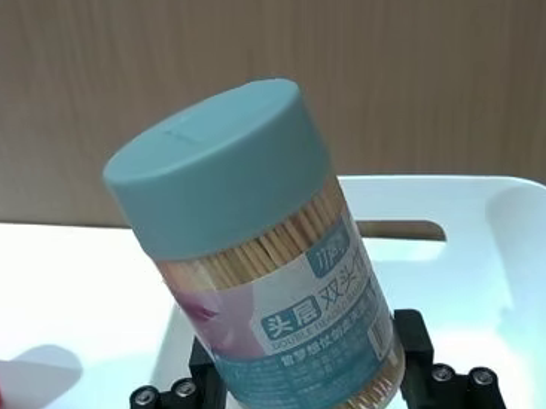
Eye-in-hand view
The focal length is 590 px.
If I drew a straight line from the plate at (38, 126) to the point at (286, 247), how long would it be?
Not visible.
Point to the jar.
(264, 274)
